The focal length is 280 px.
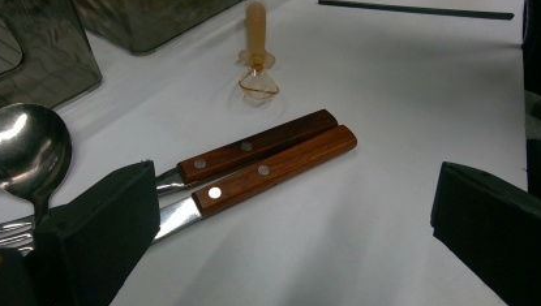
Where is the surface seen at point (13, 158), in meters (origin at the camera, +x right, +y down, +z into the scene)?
(-0.120, 0.002, 0.131)

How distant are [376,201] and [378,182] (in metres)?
0.01

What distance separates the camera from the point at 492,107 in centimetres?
22.4

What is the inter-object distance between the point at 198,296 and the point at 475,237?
0.10 meters

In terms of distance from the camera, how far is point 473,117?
0.21 m

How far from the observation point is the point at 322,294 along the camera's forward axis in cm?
12.2

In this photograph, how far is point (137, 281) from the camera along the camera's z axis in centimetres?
11.6

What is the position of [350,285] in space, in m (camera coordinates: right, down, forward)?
(0.036, 0.060, 0.126)

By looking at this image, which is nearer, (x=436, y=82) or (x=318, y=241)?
(x=318, y=241)

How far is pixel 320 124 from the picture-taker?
0.568ft

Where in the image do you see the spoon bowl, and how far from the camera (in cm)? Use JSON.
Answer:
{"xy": [24, 143], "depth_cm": 13.4}

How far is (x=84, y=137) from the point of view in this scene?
0.16 meters

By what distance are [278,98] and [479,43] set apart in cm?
24.1

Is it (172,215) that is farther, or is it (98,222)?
(172,215)

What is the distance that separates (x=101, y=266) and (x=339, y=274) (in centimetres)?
10.0

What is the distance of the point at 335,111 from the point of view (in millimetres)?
197

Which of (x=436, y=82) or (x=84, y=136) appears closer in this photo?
(x=84, y=136)

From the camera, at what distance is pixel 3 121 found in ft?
0.44
